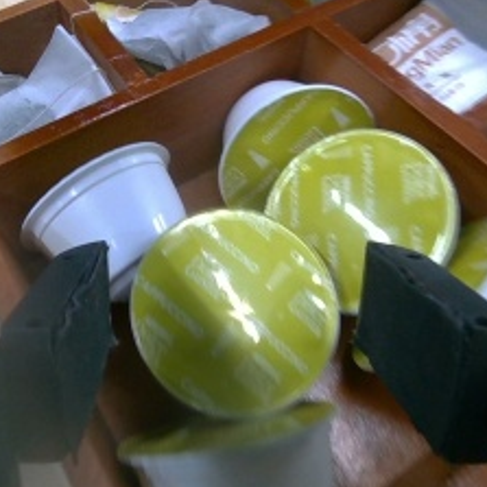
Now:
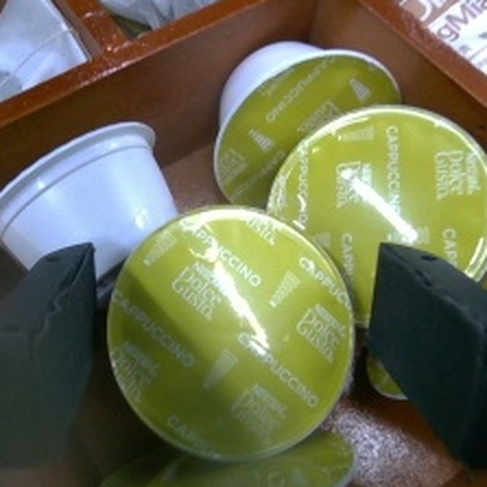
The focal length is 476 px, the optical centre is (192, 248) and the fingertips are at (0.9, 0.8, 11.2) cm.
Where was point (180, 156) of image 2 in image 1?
[191, 176]
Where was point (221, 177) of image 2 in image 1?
[225, 191]
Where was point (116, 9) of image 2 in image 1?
[138, 54]
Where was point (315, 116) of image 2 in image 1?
[303, 139]
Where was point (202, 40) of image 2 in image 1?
[209, 78]
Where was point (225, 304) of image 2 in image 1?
[229, 287]
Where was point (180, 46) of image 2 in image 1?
[190, 83]
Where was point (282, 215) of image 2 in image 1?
[277, 218]
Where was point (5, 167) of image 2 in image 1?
[44, 178]
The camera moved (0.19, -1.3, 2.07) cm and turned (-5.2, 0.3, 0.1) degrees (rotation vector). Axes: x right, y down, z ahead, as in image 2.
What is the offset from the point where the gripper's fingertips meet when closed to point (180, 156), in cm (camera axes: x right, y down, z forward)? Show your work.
Match in image 1: (191, 176)
Lens distortion: small
Without the rotation = (191, 176) rotated by (5.2, -0.3, -0.1) degrees = (188, 131)
Shift in y = 131 - 156 = -25 px
Pixels from centre = 131 - 248 = -117 px
Depth = (focal length × move down - pixels from centre × move ahead) / shift = (476 × (-1.3) - (-117) × 2.07) / (-25) = (-618.8 - (-242.19)) / (-25) = -376.61 / (-25) = 15.1 cm
Right of the camera = (x - centre x) × depth / focal length = (180 - 192) × 15.1 / 476 = -0.4 cm
Down from the camera = (y - centre y) × depth / focal length = (156 - 248) × 15.1 / 476 = -2.9 cm
From the fingertips = (right, down, depth) - fingertips = (-0.4, -2.9, 15.1) - (0.9, 0.8, 11.2) = (-1.3, -3.7, 3.9) cm
If I closed now, would that point be between the fingertips? no
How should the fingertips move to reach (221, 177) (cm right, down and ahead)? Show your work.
Match in image 1: (225, 191)
Lens distortion: small
Without the rotation = (225, 191) rotated by (5.2, -0.3, -0.1) degrees = (223, 147)
Shift in y = 147 - 177 = -30 px
Pixels from centre = 147 - 248 = -101 px
Depth = (focal length × move down - pixels from centre × move ahead) / shift = (476 × (-1.3) - (-101) × 2.07) / (-30) = (-618.8 - (-209.07)) / (-30) = -409.73 / (-30) = 13.7 cm
Right of the camera = (x - centre x) × depth / focal length = (221 - 192) × 13.7 / 476 = 0.8 cm
Down from the camera = (y - centre y) × depth / focal length = (177 - 248) × 13.7 / 476 = -2.0 cm
From the fingertips = (right, down, depth) - fingertips = (0.8, -2.0, 13.7) - (0.9, 0.8, 11.2) = (-0.1, -2.8, 2.5) cm
If I closed now, would that point be between the fingertips? no
